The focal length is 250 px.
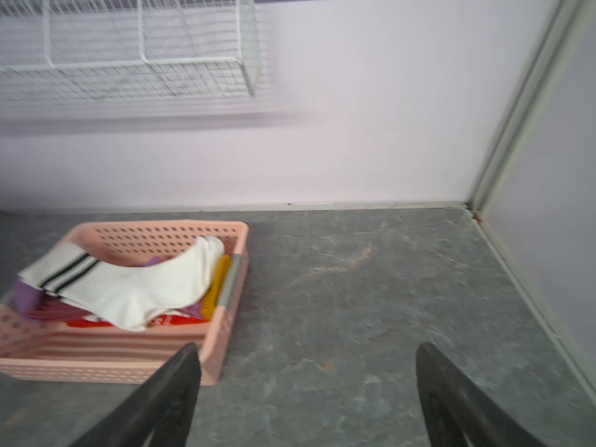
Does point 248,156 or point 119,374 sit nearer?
point 119,374

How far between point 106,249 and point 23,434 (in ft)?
0.803

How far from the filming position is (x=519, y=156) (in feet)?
1.447

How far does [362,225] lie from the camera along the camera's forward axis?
533 mm

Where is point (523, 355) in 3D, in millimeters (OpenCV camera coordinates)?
(305, 166, 334)

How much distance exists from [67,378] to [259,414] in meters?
0.251

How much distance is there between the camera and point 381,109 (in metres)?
0.442

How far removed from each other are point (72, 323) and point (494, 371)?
0.604m

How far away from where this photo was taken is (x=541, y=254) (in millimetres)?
394

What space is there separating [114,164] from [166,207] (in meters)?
0.133

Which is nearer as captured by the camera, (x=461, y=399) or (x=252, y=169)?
(x=461, y=399)

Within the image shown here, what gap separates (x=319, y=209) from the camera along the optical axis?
579 mm

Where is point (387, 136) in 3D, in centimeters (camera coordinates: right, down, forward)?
(17.2, -15.5, 46.9)

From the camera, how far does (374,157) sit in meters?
0.495

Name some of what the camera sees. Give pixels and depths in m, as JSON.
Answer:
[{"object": "socks", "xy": [127, 293], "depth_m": 0.372}, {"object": "red sock", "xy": [174, 320], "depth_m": 0.385}]

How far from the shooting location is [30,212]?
64.3 centimetres

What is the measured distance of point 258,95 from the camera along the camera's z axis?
0.446 m

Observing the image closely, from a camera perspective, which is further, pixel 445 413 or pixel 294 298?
pixel 294 298
